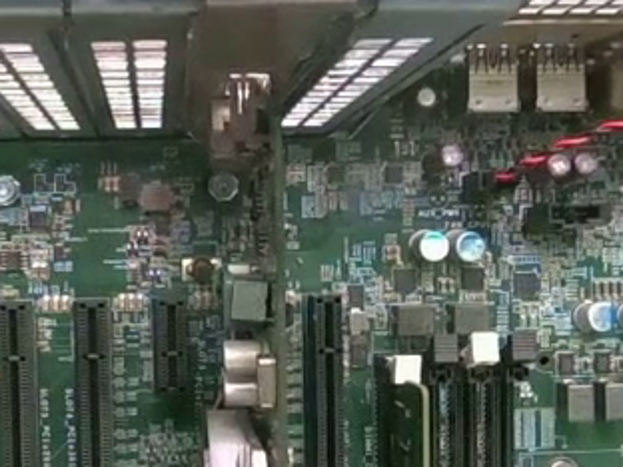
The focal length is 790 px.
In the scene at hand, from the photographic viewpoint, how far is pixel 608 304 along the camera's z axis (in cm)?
22.2

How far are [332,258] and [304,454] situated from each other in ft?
0.17

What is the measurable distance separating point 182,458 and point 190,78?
11.1cm

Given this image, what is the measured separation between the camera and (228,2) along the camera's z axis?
10.5 centimetres

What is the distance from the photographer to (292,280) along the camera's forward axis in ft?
0.70

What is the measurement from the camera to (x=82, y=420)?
0.660 ft

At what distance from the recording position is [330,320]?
209mm

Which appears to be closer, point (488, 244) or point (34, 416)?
point (34, 416)

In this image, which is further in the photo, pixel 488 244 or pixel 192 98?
pixel 488 244

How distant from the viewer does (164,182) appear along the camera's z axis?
0.21 meters

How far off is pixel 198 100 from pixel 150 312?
6.6 cm

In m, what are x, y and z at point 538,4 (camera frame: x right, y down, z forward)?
(0.049, -0.050, 0.182)

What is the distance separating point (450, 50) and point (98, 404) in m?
0.13

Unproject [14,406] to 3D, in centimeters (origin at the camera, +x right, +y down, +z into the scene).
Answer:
(-7.8, 4.6, 19.7)

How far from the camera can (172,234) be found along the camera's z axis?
209 mm

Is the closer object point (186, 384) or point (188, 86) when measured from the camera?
point (188, 86)

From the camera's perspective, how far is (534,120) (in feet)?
0.74
